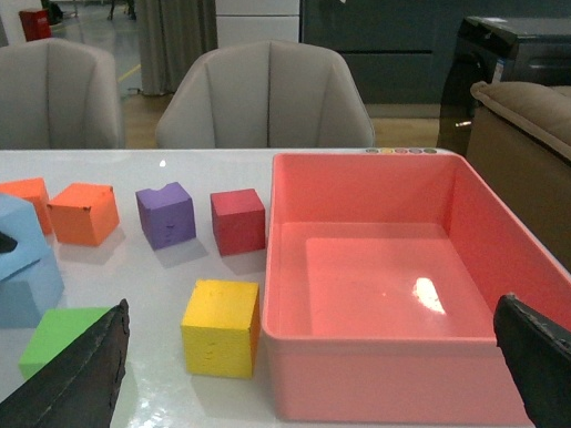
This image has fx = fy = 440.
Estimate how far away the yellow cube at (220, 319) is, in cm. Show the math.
Real span ≈ 8.7 cm
Endpoints: (216, 375), (224, 279)
Span in the image = sqrt((224 - 216)^2 + (375 - 279)^2) = 96 px
Depth = focal length * real span / span in the image = 440 * 8.7 / 96 = 39.9 cm
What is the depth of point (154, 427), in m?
0.365
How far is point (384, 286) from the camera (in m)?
0.509
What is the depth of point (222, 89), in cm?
102.4
